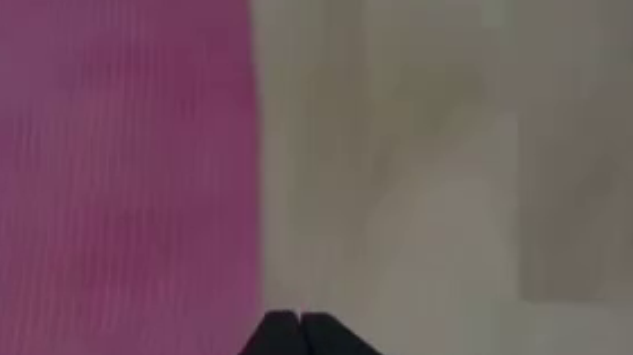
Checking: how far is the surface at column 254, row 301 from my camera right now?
187 mm.
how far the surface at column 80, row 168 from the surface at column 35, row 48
51 mm.
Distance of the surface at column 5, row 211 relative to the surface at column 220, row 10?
94 mm.
